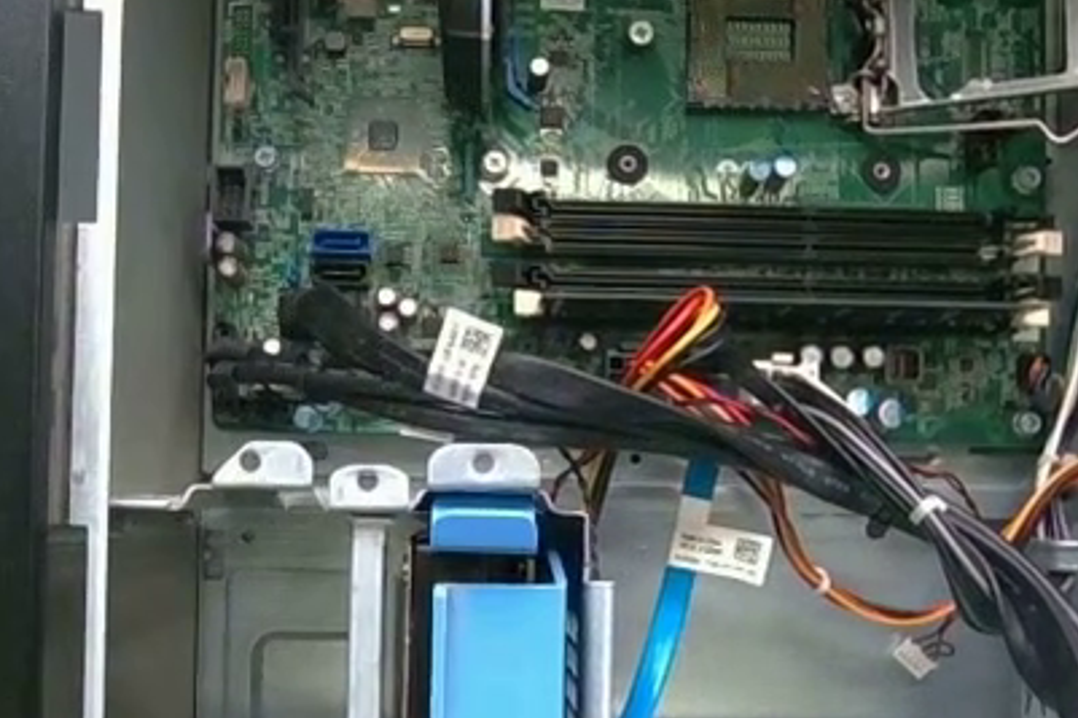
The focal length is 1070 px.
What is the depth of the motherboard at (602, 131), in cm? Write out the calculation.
Real span ~ 23.9 cm
Edge pixels: (219, 131), (1036, 131)
Span in the image = 1036 - 219 = 817 px
Distance = focal length * real span / span in the image = 1070 * 23.9 / 817 = 31.3 cm
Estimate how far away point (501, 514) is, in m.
0.17
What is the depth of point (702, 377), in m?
0.27
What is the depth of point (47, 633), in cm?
15.3
